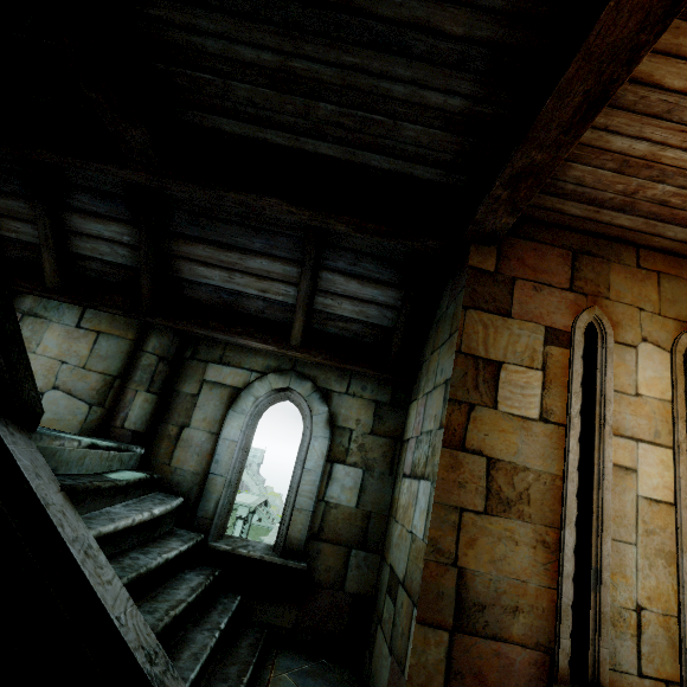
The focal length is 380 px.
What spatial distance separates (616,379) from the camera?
3313mm

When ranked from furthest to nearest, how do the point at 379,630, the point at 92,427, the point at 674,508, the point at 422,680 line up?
the point at 92,427, the point at 379,630, the point at 674,508, the point at 422,680

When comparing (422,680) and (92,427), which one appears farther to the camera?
(92,427)

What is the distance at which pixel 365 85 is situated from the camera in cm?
285

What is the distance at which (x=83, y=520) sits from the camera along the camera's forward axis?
114 inches

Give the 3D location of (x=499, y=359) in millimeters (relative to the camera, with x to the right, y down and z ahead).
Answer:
(1383, 144, 3314)

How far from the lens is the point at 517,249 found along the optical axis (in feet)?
12.0

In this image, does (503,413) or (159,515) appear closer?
(503,413)

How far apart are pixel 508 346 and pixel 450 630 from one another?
226cm

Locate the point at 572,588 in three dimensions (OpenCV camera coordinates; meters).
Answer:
(1.74, 1.85, 2.80)

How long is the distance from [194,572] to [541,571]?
3224 mm

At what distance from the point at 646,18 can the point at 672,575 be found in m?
3.69

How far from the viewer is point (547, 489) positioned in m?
3.01

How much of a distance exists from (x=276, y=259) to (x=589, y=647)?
4.45 meters

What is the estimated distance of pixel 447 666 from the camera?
2.62 metres

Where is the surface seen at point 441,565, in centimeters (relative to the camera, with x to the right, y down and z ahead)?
(74, 167, 281)

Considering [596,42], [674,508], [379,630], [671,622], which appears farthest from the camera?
[379,630]

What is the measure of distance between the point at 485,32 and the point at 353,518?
4.62m

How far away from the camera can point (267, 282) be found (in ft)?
15.1

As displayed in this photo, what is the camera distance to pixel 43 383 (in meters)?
4.56

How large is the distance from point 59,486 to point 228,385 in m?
2.33

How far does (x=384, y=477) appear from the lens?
4665mm

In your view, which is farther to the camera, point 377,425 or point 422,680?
point 377,425
